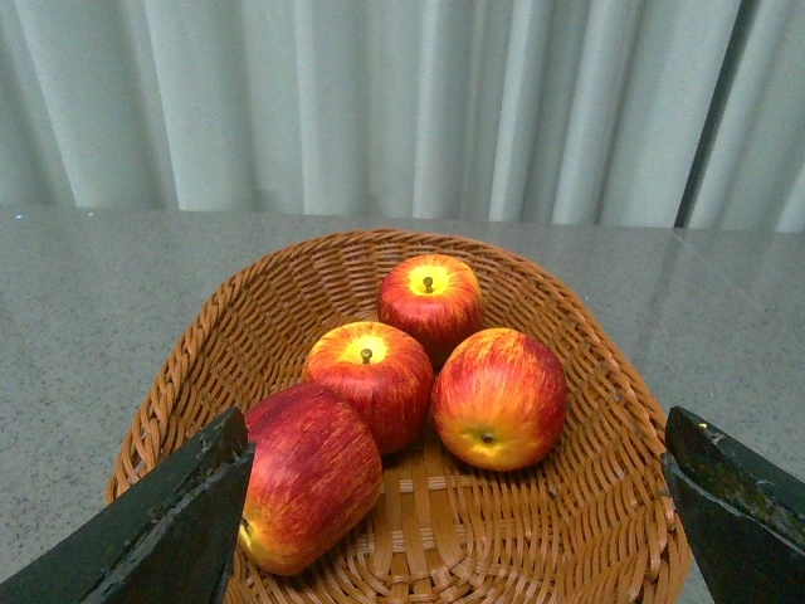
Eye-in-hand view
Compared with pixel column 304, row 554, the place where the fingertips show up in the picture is higher.
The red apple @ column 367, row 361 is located 6.0in from the end effector's fingertips.
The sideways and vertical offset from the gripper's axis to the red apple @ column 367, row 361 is 1.0in to the left and 3.1in down.
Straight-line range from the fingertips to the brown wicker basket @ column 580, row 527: 6.4in.
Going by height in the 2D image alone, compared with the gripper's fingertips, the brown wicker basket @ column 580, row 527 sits lower.
